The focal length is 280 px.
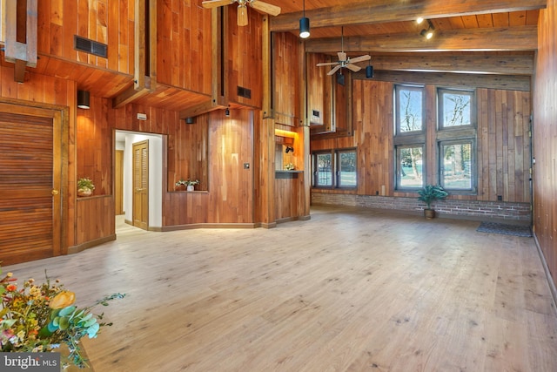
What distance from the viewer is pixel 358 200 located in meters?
9.40

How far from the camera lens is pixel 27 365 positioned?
0.71 meters

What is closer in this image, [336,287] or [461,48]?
[336,287]

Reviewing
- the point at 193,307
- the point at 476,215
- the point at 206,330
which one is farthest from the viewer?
the point at 476,215

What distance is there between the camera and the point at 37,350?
0.73 meters

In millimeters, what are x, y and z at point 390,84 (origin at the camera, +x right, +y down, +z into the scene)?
(3441, -3107, 8516)

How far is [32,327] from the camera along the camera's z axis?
0.77 m

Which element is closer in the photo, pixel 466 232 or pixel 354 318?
pixel 354 318

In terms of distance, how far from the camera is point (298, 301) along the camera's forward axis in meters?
2.51

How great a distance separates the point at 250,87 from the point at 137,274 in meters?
4.23

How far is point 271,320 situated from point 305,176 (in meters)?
5.10

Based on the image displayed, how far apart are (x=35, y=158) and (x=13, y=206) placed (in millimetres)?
693

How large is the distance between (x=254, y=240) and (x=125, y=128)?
10.6ft

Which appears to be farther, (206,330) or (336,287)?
(336,287)

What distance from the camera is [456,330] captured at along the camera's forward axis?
204 cm

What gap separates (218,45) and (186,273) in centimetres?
409

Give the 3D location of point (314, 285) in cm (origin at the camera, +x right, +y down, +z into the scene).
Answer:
(38, 104, 289)

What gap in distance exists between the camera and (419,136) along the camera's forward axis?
26.4 ft

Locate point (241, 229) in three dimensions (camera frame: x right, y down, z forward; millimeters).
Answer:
(-806, 948, 6031)

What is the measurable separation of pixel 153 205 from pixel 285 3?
4937 mm

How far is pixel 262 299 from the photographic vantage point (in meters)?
2.57

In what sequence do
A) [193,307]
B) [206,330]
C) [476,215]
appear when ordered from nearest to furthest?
[206,330], [193,307], [476,215]

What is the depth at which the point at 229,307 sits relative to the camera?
7.94 ft
